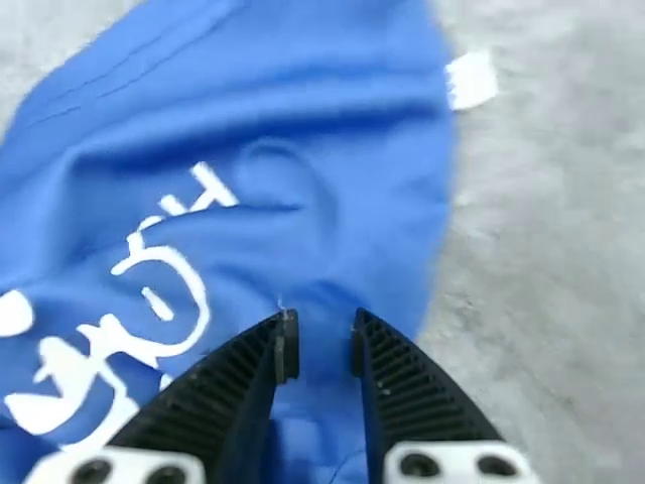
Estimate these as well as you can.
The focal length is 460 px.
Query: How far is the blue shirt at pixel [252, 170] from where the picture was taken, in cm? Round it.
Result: About 13 cm.
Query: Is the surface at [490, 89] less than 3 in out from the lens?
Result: Nope.
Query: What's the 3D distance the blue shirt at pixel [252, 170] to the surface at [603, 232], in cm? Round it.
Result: About 12 cm.
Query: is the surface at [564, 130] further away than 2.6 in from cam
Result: Yep.
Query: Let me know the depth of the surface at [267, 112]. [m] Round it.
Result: About 0.12 m.
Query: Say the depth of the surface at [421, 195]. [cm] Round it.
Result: About 14 cm.
